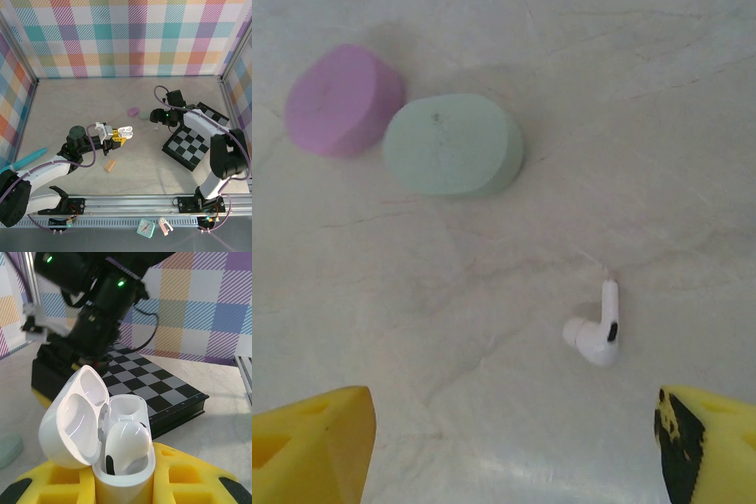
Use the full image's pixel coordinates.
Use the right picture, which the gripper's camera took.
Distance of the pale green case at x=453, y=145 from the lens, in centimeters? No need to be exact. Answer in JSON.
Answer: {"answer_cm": 16}
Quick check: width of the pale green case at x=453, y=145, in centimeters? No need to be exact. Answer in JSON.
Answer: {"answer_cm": 4}
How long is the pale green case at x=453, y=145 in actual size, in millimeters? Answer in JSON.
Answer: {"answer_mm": 61}
